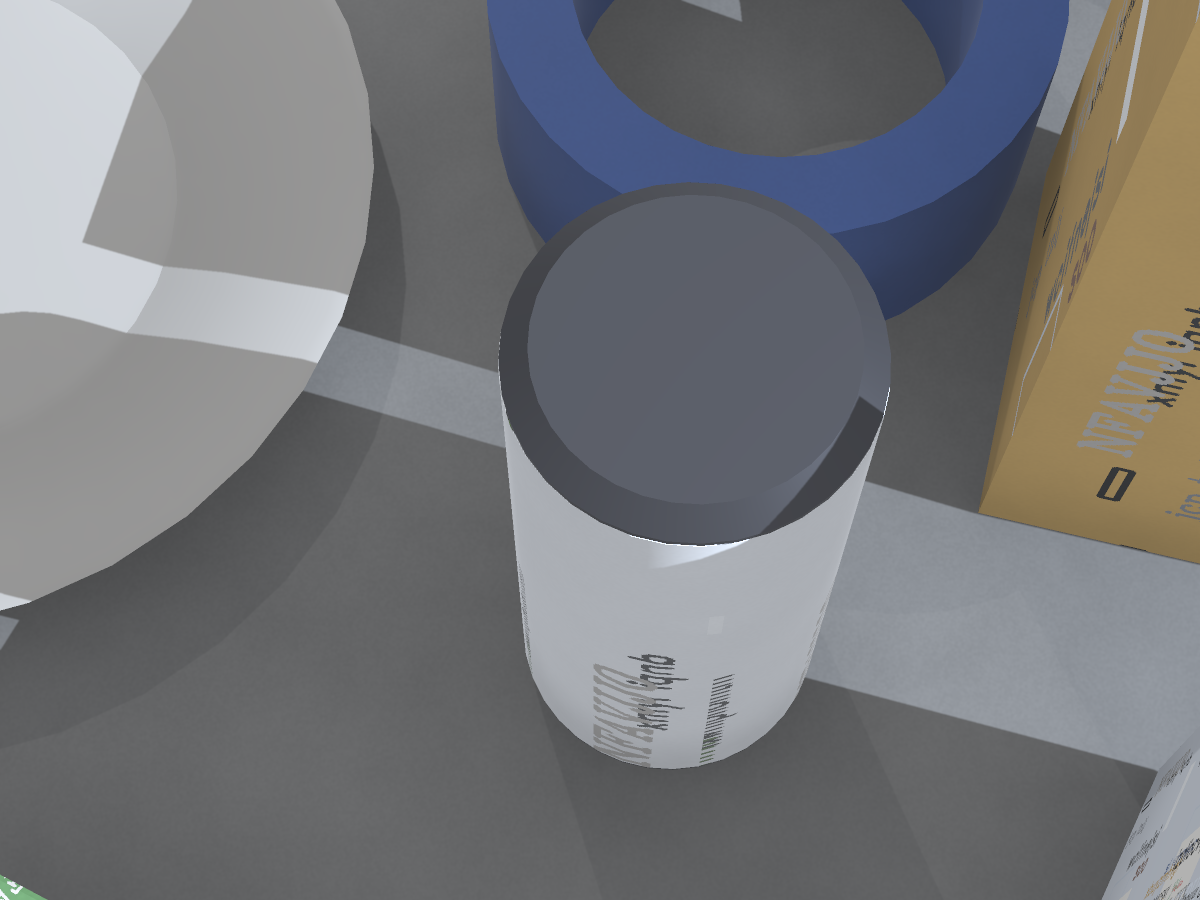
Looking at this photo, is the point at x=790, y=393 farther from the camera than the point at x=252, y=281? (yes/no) no
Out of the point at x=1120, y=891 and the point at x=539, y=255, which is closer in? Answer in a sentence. The point at x=539, y=255 is nearer the lens.
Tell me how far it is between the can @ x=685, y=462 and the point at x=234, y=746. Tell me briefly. Around 15.5 centimeters, point to point.
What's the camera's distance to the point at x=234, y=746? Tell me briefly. Maybe 43.8 centimeters.
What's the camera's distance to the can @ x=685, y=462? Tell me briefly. 31.4 centimeters, roughly.
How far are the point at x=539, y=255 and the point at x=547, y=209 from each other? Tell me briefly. Roughly 13.1 centimeters in a straight line.
